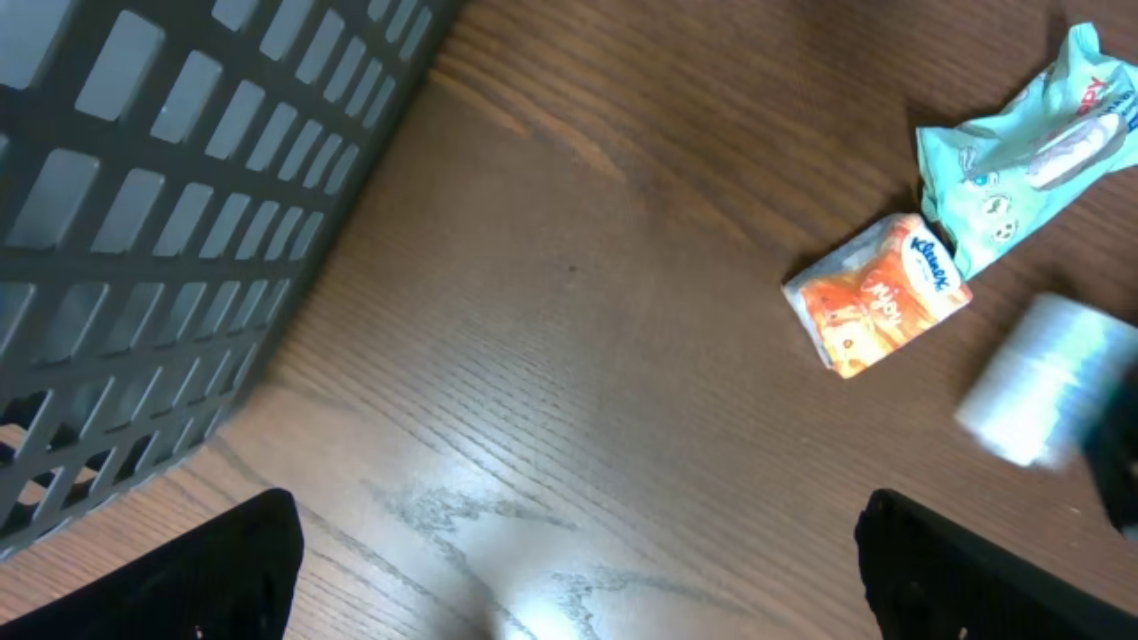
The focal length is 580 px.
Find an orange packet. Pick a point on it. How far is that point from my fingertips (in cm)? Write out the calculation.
Where the fingertips would meet: at (567, 526), depth ≈ 9.5 cm
Orange packet: at (875, 294), depth ≈ 27.2 cm
Forward = object depth - fingertip depth = 27.2 - 9.5 = 17.7 cm
Right of the fingertips ≈ 14.4 cm
Down from the fingertips ≈ -4.7 cm
Total distance = √(forward² + right² + down²) = √(17.7² + 14.4² + (-4.7)²) = 23.3 cm
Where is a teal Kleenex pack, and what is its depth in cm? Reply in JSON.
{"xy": [1009, 166], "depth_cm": 26.5}
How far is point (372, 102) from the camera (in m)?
0.262
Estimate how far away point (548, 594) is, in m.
0.320
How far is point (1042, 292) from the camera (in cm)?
29.9
